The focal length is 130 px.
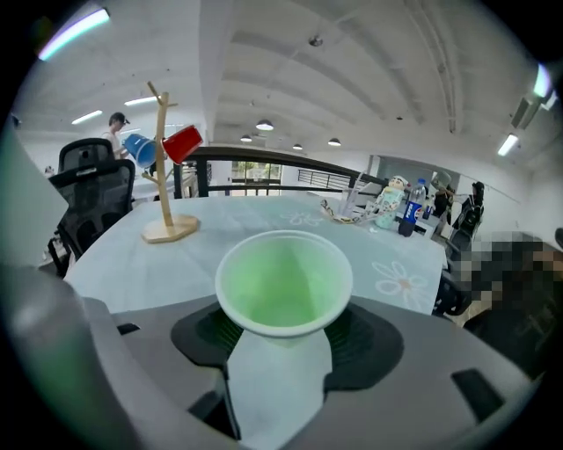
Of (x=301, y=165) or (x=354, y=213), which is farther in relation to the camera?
(x=301, y=165)

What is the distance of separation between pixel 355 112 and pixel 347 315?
20.209 ft

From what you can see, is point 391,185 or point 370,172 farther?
point 370,172

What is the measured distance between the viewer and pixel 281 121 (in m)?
4.55

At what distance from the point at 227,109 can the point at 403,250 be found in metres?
5.75

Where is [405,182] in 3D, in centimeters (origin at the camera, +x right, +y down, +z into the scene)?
(47.4, -17.7, 40.9)

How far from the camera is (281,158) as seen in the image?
86.1 cm

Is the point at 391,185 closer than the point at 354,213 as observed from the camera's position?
Yes

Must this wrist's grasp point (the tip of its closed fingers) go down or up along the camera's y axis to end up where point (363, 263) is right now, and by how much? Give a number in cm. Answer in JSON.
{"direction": "down", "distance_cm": 3.0}

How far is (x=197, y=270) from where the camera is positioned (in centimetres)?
19.6

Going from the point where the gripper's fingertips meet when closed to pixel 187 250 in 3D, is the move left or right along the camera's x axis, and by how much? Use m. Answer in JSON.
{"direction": "left", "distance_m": 0.194}

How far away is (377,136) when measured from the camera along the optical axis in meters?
3.94

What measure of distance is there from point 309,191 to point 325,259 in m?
1.12

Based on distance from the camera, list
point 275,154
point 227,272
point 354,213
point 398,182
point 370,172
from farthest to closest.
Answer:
point 370,172
point 275,154
point 354,213
point 398,182
point 227,272

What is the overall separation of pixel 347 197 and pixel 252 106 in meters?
5.29

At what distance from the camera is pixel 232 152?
0.71 meters

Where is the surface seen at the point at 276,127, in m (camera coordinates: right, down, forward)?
(-0.396, -4.203, 4.868)

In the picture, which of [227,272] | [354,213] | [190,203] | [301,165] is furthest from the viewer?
[301,165]

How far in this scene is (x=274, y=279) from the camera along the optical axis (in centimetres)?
10.2

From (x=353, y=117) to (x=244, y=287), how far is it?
6417 millimetres

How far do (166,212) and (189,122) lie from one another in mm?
5269

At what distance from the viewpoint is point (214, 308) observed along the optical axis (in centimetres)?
6.1

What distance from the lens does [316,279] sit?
0.10 metres

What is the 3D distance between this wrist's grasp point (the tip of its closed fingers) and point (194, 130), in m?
0.35

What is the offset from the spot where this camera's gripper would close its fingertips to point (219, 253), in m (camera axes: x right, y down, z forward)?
(-0.125, 0.001, 0.139)

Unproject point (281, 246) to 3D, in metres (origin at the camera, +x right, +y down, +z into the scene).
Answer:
(-0.004, 0.015, 0.097)

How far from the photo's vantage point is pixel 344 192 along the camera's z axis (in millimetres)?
493
